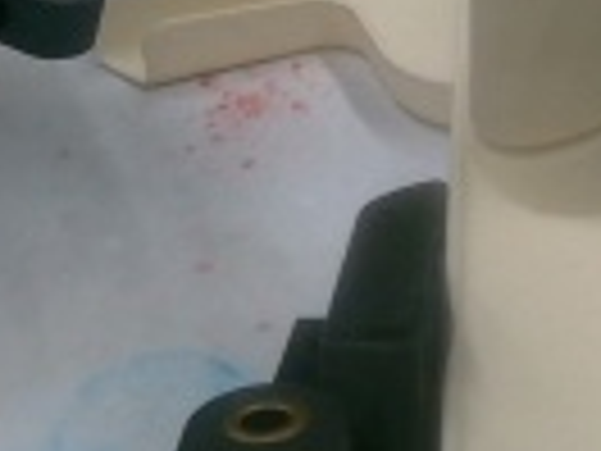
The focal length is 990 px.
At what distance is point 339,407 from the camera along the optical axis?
0.248 ft

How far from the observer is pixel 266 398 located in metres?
0.08

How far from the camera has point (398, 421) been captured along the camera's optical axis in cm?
8.0

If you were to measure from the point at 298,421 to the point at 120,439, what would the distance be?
0.16 m

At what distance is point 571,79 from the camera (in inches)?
3.68

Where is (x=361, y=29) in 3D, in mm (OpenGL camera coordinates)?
(21, 64, -326)

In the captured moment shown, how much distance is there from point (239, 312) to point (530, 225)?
0.16 meters

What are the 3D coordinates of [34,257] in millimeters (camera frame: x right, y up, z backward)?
(-69, -9, -283)

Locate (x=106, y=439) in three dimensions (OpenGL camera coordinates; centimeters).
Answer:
(-4.2, -4.8, -23.1)

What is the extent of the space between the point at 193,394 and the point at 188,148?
0.10 metres

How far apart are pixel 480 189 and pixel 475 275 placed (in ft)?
0.04

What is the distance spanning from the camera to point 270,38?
34.1cm

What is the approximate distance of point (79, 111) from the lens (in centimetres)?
33.5

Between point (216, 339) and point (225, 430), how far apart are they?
0.18 metres

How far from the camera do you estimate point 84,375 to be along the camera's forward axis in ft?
0.81

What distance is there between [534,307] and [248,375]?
0.15m

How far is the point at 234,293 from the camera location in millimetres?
262

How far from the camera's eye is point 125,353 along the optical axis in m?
0.25
